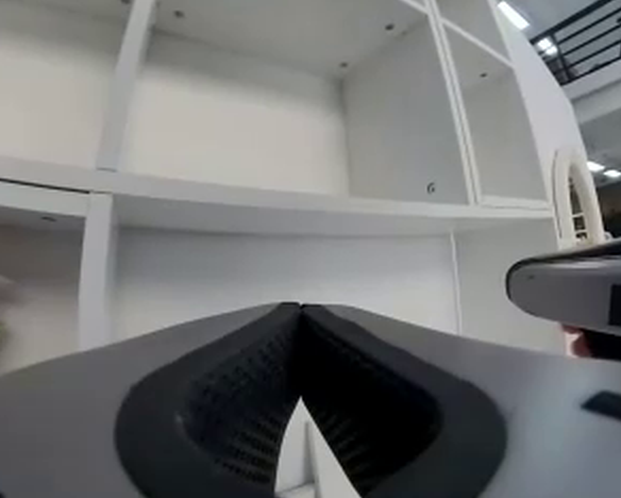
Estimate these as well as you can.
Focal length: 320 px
Estimate the extra distance from the camera to the surface at <577, 186> compared with the surface at <368, 156>. Measure in centimeters. Format: JSON
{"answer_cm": 85.2}

Is the camera closer to the surface at <590, 81> than to the surface at <356, 26>? Format: JSON
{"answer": false}

How far away does the surface at <115, 47> sit from the point where this was shot? Measure in centimeters. Format: JSON
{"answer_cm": 36.6}

